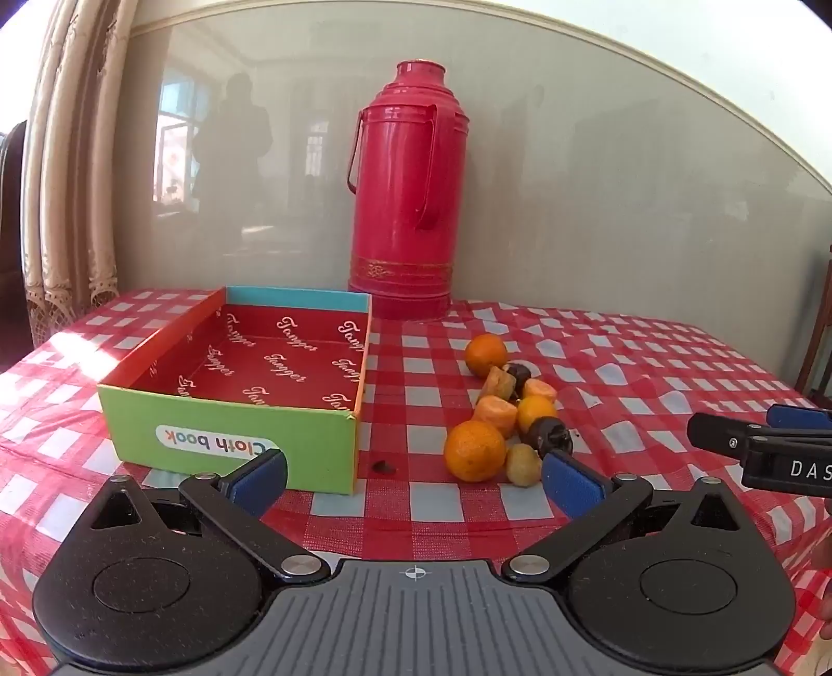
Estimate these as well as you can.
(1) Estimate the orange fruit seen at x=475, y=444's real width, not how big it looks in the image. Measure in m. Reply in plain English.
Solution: 0.038 m, roughly.
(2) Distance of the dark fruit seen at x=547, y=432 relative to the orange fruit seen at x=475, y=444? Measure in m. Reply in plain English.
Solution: That's roughly 0.056 m.
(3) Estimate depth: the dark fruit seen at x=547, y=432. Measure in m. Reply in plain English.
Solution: Depth: 0.245 m.
